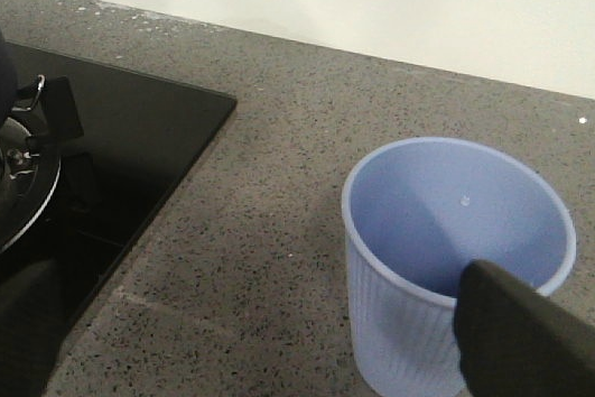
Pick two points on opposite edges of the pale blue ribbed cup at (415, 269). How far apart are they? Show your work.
Actual size ≈ 10.2 cm
Endpoints: (352, 337), (518, 161)
Size in pixels = √((518 - 352)² + (337 - 161)²) = 242 px
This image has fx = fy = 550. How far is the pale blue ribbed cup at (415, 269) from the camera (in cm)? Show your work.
Depth = focal length × actual size / size in pixels = 550 × 10.2 / 242 = 23.2 cm
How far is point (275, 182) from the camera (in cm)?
36.2
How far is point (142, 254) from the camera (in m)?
0.321
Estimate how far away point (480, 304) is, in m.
0.097
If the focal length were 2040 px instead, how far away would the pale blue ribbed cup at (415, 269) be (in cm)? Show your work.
Depth = focal length × actual size / size in pixels = 2040 × 10.2 / 242 = 86.0 cm
